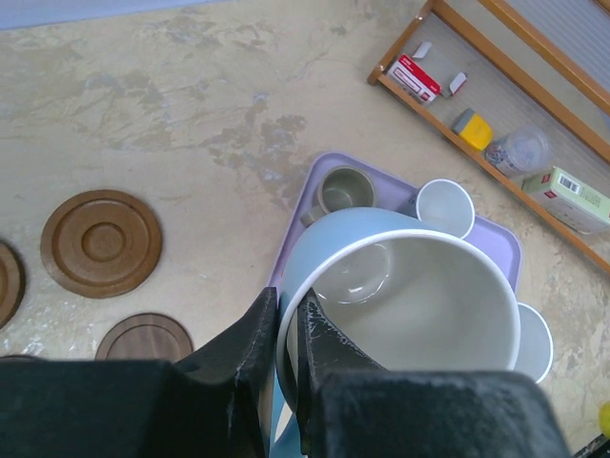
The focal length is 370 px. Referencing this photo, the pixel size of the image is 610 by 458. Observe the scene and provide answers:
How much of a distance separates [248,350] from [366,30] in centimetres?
54.7

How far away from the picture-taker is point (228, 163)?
429 mm

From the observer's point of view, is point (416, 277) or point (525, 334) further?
point (525, 334)

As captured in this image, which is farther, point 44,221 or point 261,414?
point 44,221

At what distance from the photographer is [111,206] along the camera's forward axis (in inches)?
14.87

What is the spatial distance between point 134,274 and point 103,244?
4.4 centimetres

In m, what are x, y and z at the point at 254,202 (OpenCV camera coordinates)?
(-0.063, -0.034, 0.428)

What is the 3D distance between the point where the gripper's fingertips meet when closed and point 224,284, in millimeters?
267

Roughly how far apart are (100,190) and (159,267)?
0.324 ft

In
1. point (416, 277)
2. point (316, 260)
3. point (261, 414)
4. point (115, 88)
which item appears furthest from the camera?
point (115, 88)

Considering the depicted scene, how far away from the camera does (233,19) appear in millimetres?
471

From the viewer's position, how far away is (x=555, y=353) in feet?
1.604

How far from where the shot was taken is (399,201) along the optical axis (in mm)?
474

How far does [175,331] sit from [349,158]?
0.279 meters

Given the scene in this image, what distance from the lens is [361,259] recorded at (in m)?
0.214

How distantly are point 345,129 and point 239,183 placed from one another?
0.514ft

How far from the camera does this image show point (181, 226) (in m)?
0.401

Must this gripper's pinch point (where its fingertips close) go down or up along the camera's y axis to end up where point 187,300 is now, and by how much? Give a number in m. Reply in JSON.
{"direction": "down", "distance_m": 0.046}

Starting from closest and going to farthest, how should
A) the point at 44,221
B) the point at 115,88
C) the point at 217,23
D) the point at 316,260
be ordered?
1. the point at 316,260
2. the point at 44,221
3. the point at 115,88
4. the point at 217,23

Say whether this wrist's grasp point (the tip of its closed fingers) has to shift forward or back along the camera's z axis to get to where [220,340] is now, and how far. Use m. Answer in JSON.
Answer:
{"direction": "back", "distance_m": 0.058}

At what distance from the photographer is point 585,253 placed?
0.514 meters

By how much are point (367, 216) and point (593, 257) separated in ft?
1.712

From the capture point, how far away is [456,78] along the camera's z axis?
0.510m

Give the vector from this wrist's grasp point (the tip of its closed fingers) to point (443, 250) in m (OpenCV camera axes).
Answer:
(0.063, -0.017, 0.003)

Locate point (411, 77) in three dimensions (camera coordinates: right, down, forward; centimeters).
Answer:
(13.1, -20.0, 47.7)

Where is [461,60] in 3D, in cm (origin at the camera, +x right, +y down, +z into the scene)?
(22.6, -25.5, 54.7)

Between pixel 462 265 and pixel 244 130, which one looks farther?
pixel 244 130
